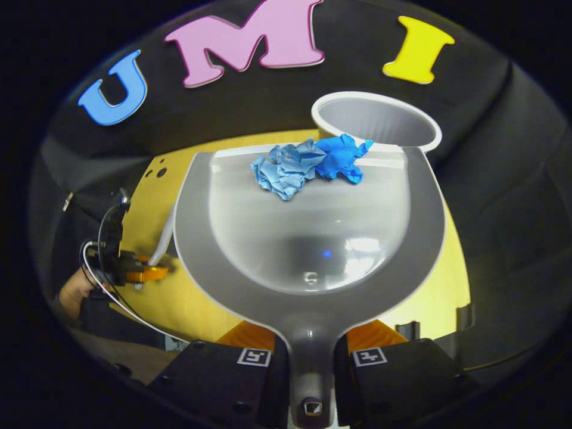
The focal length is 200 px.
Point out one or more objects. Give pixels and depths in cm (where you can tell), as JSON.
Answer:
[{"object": "grey dustpan", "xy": [307, 249], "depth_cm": 14.8}, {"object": "white ribbed garbage bin", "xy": [376, 122]}]

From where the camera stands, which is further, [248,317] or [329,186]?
[329,186]

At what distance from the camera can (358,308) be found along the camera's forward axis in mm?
102

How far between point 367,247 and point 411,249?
1.42 inches

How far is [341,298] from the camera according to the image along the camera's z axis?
0.12 m

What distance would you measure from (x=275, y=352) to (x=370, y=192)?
15.0 centimetres

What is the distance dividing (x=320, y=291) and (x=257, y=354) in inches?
3.24

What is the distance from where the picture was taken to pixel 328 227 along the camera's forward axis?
5.94 inches

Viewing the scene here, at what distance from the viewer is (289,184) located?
156 mm

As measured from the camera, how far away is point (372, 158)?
155mm

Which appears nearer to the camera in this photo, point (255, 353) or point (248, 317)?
point (255, 353)

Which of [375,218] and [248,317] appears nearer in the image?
[248,317]

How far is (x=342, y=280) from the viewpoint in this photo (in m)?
0.14

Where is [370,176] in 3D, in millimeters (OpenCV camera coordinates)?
(74, -39, 154)

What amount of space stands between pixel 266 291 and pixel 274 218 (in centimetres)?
6.7

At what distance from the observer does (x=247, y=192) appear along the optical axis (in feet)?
0.55

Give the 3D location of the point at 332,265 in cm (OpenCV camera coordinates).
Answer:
(3.6, 4.5, 14.1)

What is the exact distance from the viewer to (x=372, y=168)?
0.510 feet
